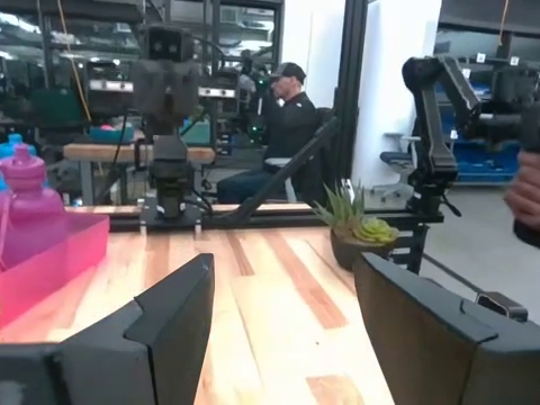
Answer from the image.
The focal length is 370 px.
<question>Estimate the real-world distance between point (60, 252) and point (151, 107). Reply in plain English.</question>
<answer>My estimate is 9.2 inches.</answer>
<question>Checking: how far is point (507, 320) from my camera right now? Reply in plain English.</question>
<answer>The depth is 2.6 inches.</answer>
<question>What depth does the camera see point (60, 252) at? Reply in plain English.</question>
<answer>Looks like 18.6 inches.</answer>
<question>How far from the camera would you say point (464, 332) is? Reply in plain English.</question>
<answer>2.5 inches, roughly.</answer>
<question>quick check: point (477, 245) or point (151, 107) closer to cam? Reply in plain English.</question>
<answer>That would be point (151, 107).</answer>
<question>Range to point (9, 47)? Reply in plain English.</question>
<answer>Somewhere near 134.9 inches.</answer>
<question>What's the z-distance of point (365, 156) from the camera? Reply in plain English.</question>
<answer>Maybe 149.4 inches.</answer>
